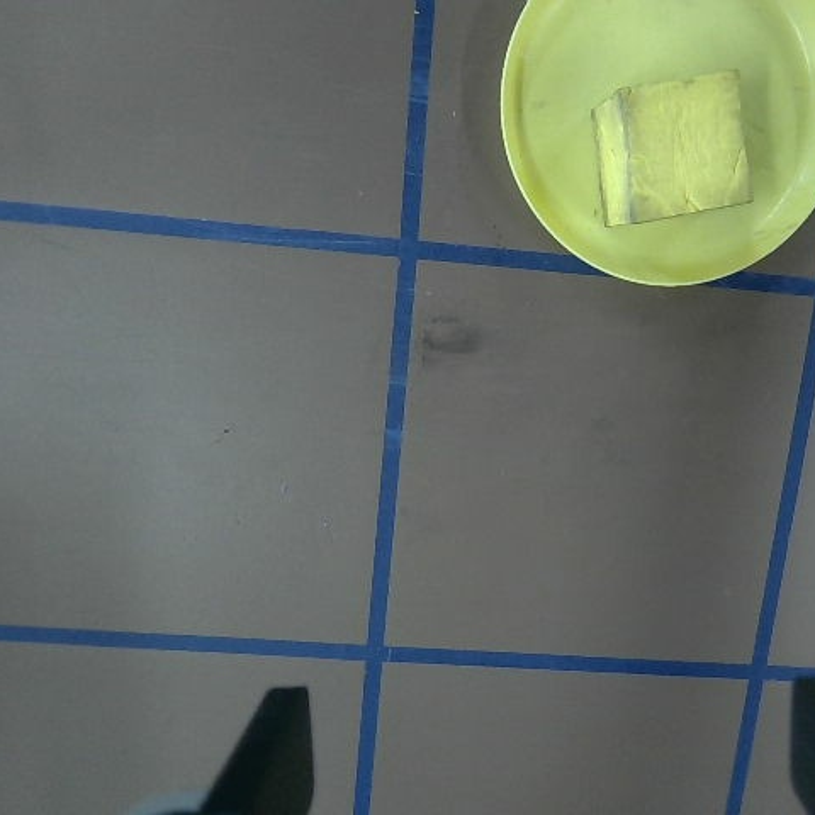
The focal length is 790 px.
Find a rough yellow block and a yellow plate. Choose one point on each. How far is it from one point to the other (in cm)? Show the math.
Rough yellow block: at (669, 136), depth ≈ 36.5 cm
Yellow plate: at (574, 50), depth ≈ 40.9 cm
Difference in the image plane ≈ 7.2 cm
Depth difference = 40.9 - 36.5 = 4.4 cm
Total distance = sqrt(difference in the image plane^2 + depth difference^2) = sqrt(7.2^2 + 4.4^2) = 8.4 cm
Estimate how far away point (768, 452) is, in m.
0.462
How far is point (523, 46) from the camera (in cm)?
40.1
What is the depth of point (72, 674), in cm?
45.6
